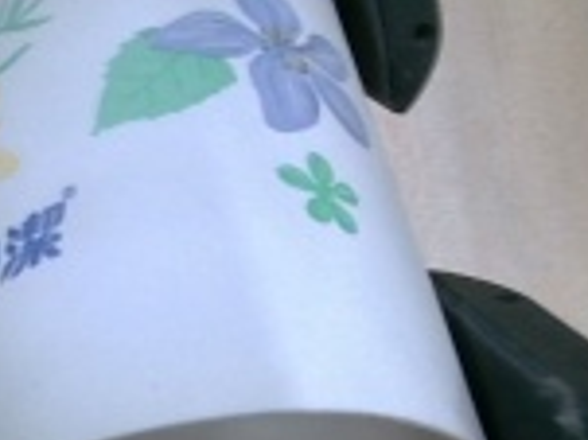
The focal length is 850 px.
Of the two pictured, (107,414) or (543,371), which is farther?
(543,371)

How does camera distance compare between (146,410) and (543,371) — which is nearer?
(146,410)

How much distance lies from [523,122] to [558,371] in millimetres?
121

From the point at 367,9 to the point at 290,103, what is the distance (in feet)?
0.18

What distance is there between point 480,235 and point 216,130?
12.1 cm

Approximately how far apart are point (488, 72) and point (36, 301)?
150 millimetres

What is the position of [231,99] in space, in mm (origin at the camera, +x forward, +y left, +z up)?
(71, 5, 10)

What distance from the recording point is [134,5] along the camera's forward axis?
76 millimetres

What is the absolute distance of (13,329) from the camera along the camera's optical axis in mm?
61

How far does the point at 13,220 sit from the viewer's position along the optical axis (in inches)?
2.56

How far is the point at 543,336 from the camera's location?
0.08 metres

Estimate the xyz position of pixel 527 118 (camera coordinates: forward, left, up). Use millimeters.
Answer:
(191, -46, 20)

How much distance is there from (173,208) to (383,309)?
0.02 m

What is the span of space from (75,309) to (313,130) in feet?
0.09

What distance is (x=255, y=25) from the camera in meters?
0.08

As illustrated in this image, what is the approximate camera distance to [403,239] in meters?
0.08

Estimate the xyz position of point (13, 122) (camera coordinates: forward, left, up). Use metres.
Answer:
(0.070, 0.024, 0.009)

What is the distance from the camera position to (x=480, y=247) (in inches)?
7.13

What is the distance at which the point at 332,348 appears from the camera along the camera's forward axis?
0.06 metres

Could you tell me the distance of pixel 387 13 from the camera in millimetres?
126
